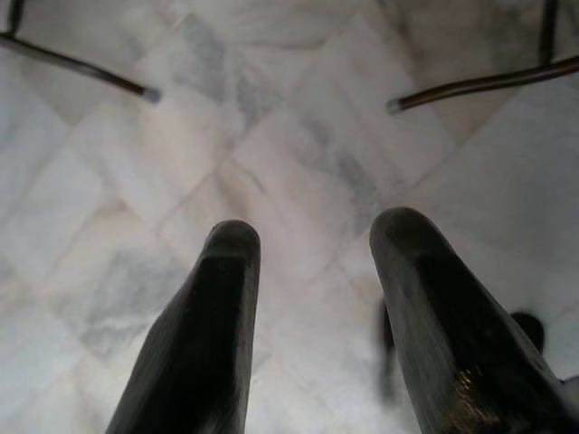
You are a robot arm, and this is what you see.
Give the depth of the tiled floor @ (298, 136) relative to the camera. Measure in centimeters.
Roughly 68.9 centimeters.
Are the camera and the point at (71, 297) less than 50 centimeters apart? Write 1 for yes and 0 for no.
0
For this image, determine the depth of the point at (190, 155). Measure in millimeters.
Roughly 709 millimeters.
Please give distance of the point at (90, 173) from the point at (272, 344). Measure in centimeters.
Roughly 48.9 centimeters.
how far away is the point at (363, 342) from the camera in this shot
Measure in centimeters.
Roughly 64.4 centimeters.
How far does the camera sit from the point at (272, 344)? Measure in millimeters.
Roughly 661 millimeters.
